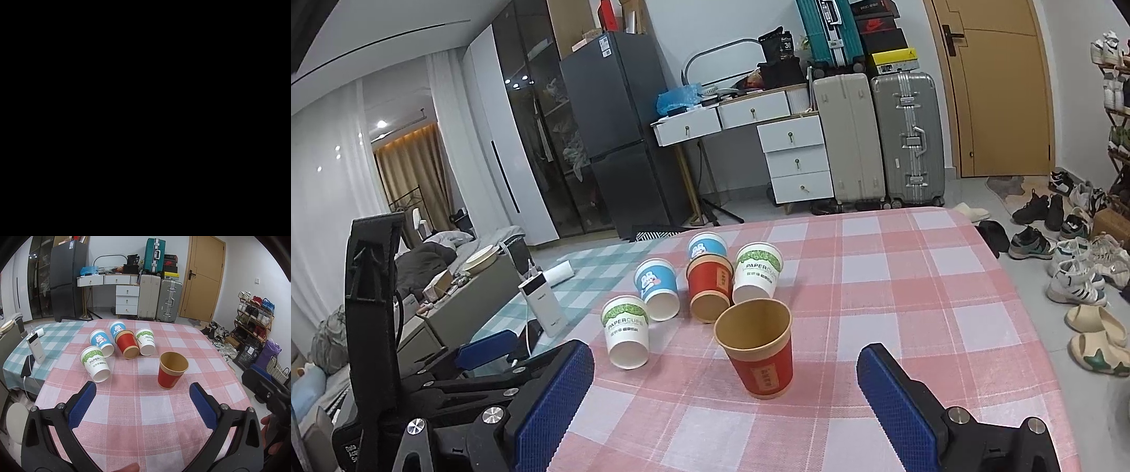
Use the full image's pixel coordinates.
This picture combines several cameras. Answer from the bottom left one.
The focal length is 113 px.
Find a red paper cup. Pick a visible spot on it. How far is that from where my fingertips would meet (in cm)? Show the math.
Where the fingertips would meet: at (142, 379), depth ≈ 13.1 cm
Red paper cup: at (172, 371), depth ≈ 25.5 cm
Forward = object depth - fingertip depth = 25.5 - 13.1 = 12.4 cm
Right of the fingertips ≈ 6.9 cm
Down from the fingertips ≈ 1.5 cm
Straight-line distance = sqrt(forward^2 + right^2 + down^2) = sqrt(12.4^2 + 6.9^2 + 1.5^2) = 14.3 cm
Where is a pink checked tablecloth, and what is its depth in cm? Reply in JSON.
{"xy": [145, 410], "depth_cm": 25.1}
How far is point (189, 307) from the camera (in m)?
2.443
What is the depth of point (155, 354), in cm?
44.5
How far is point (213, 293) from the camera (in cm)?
218.9
